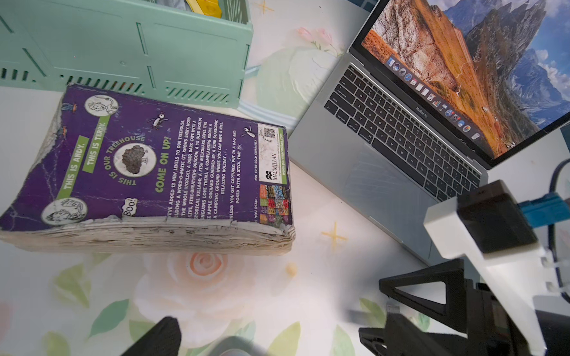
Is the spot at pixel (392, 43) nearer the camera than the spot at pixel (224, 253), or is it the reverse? the spot at pixel (224, 253)
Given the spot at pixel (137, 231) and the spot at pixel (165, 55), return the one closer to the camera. the spot at pixel (137, 231)
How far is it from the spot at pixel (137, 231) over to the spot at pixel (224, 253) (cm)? approximately 7.1 centimetres
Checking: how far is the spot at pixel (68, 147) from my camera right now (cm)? approximately 16.5 centimetres
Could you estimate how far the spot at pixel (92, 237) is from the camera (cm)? approximately 14.6 centimetres
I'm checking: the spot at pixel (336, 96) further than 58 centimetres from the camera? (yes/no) no
